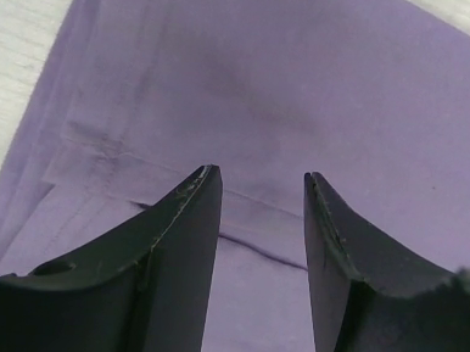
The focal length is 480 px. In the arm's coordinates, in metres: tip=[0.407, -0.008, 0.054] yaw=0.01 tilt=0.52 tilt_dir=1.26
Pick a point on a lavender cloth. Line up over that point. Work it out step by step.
Lavender cloth: at (218, 42)
Going straight down, the gripper lands at: (247, 132)
Offset right in the image ≈ -0.010 m
Offset up in the image ≈ 0.036 m
Image right, in the arm's axes = (cos(yaw), sin(yaw)) = (cos(0.01), sin(0.01)) = (1.000, 0.010)
Image up, in the arm's axes = (-sin(yaw), cos(yaw)) = (-0.010, 1.000)
Move = offset right · image right + offset up · image up = -0.010 · (1.000, 0.010) + 0.036 · (-0.010, 1.000) = (-0.010, 0.036) m
New position = tip + move = (0.407, -0.008) + (-0.010, 0.036) = (0.397, 0.028) m
Length of the move = √((-0.010)² + 0.036²) = 0.037 m
Already lined up (within 0.02 m)? 0.037 ≥ 0.02, so no
